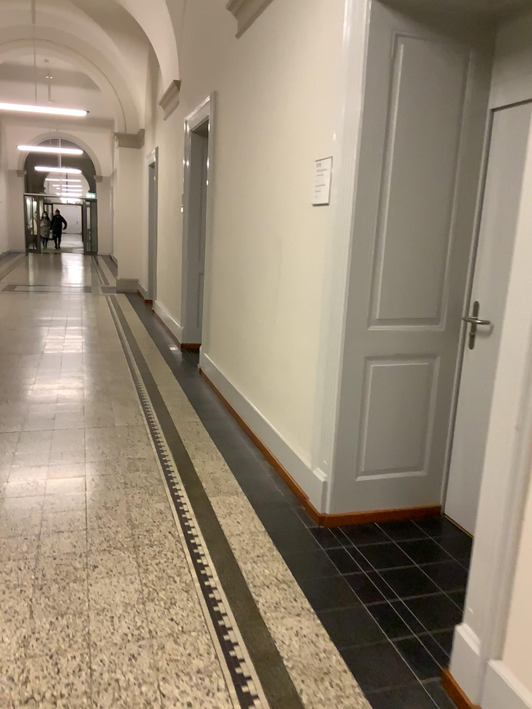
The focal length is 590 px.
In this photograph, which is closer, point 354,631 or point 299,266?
point 354,631

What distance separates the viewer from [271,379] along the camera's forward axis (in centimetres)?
369

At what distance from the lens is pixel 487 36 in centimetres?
255

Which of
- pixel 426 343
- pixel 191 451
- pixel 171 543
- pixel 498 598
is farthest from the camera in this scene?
pixel 191 451

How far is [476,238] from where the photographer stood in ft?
9.02

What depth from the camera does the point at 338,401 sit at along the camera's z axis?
107 inches

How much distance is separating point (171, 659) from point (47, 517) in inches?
45.1

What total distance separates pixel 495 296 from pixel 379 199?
69 centimetres

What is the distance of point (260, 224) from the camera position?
3.91 metres

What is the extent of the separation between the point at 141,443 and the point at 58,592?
61.2 inches

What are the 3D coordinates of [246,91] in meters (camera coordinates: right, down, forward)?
(-0.13, -1.84, 4.25)

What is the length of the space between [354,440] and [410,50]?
1.73 metres

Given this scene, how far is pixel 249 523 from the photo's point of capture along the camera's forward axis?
2799 mm

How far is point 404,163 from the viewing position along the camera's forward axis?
2.57 metres

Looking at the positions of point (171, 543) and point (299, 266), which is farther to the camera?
point (299, 266)

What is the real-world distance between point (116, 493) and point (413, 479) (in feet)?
4.98

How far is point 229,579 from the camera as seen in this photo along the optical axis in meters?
2.35

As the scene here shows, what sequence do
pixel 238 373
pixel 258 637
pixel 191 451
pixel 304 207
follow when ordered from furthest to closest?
pixel 238 373 → pixel 191 451 → pixel 304 207 → pixel 258 637

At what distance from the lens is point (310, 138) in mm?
3043

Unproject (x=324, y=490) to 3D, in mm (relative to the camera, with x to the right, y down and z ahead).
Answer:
(288, 697, 2852)

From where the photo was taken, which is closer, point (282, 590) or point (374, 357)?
point (282, 590)

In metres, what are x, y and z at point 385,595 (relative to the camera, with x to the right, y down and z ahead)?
(0.47, 0.97, 2.30)

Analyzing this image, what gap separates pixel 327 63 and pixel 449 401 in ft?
5.70
